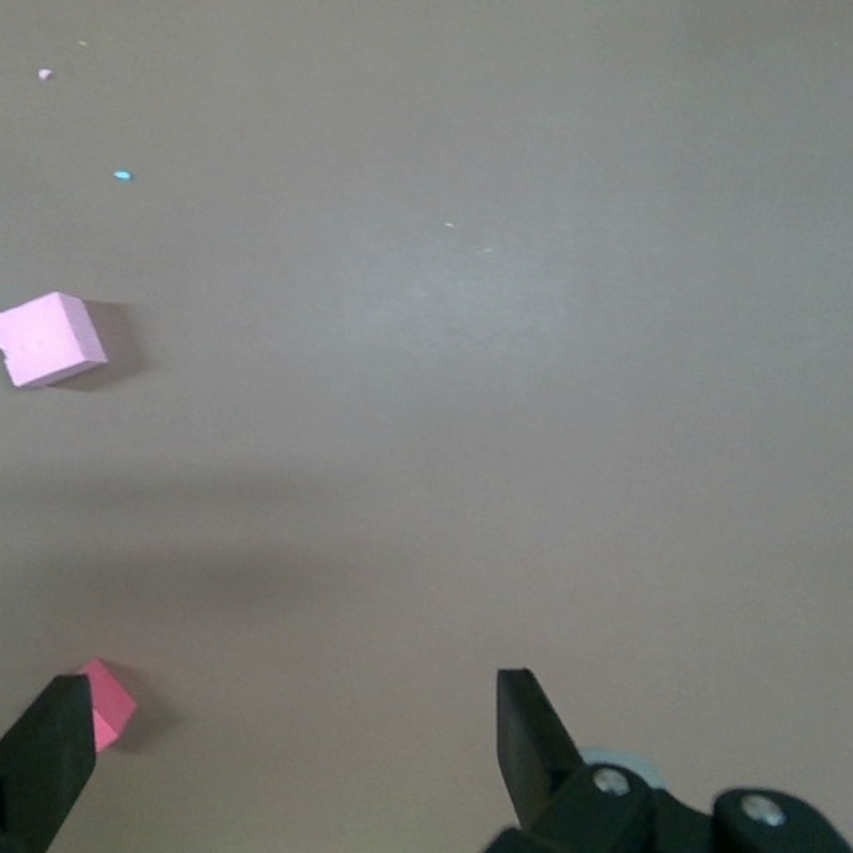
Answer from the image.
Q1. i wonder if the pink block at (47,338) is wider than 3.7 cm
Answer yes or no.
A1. Yes.

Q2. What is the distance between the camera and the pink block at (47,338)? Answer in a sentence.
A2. The pink block at (47,338) lies at roughly 55.2 cm from the camera.

